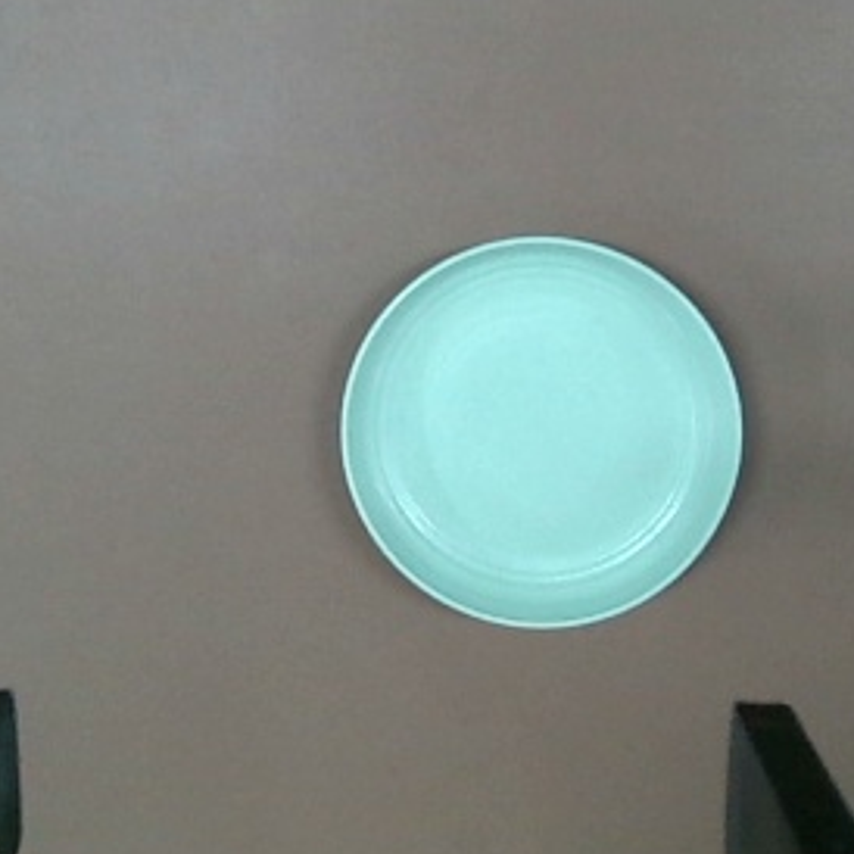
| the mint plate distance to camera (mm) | 624 |
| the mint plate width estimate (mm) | 200 |
